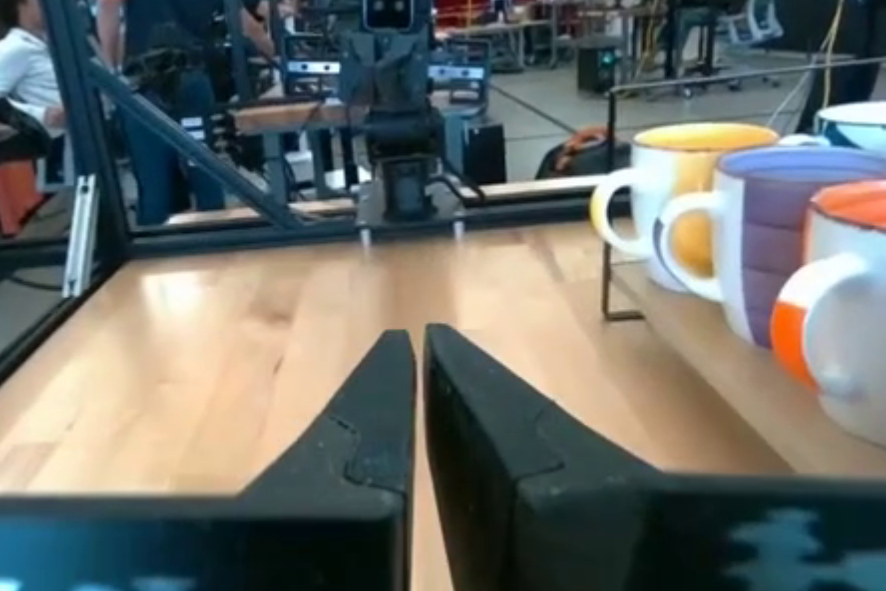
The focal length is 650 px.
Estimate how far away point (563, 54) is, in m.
5.234
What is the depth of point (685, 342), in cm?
39.9
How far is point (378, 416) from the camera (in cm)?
7.4
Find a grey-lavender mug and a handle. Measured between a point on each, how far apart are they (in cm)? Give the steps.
Grey-lavender mug: at (769, 178), depth ~ 33.1 cm
Handle: at (799, 340), depth ~ 25.6 cm
Offset in the image plane ~ 8.2 cm
Depth offset = 33.1 - 25.6 = 7.5 cm
Total distance = sqrt(offset in the image plane**2 + depth offset**2) = sqrt(8.2**2 + 7.5**2) = 11.1 cm
